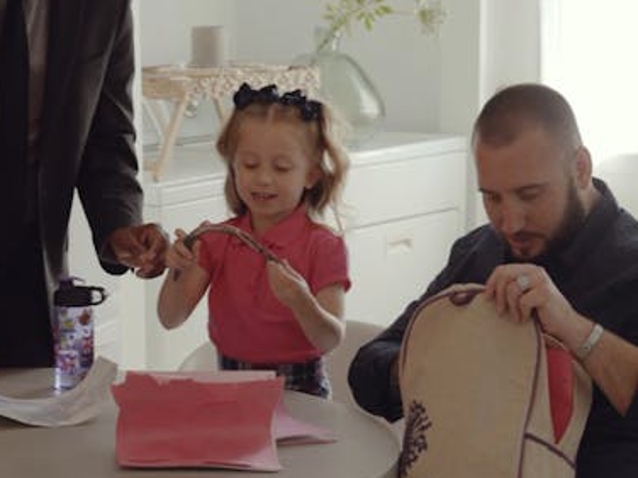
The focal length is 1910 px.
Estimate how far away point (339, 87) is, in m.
4.816
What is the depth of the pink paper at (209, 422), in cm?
231.4
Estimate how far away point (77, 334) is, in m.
2.775
